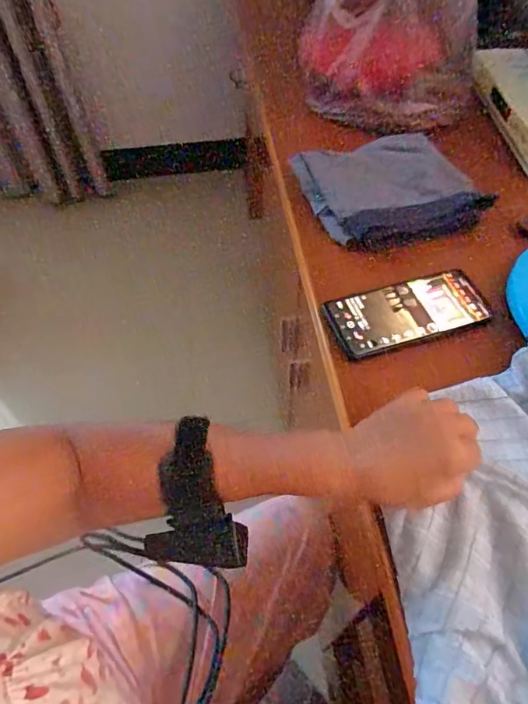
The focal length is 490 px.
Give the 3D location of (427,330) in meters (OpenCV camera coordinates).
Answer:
(0.158, -0.021, 0.471)

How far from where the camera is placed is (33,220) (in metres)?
1.41

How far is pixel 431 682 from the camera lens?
29.1 cm

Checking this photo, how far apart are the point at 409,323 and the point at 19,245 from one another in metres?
1.25

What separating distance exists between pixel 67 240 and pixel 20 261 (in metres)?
0.14

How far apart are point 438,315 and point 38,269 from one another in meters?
1.21

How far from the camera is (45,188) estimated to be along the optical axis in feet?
4.84

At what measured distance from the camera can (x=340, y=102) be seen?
2.267 ft

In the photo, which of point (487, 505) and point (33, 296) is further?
point (33, 296)

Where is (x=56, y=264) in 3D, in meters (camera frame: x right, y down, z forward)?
(-0.590, -0.249, 1.386)

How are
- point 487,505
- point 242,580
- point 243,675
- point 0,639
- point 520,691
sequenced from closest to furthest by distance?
point 0,639 → point 520,691 → point 487,505 → point 243,675 → point 242,580

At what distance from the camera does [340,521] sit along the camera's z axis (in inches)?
23.69

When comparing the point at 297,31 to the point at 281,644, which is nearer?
the point at 281,644

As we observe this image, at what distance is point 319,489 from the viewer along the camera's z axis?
0.34 m

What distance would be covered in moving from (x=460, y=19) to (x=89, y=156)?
1.04m

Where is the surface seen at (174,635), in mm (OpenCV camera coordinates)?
(-83, 265, 456)

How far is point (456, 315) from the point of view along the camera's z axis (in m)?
0.48

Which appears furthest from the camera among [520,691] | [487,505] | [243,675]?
[243,675]

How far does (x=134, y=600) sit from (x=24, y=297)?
1.12m

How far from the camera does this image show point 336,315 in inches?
19.20

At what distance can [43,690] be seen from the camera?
24.3 cm

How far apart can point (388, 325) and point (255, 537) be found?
28.9cm

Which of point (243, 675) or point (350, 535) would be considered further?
point (350, 535)
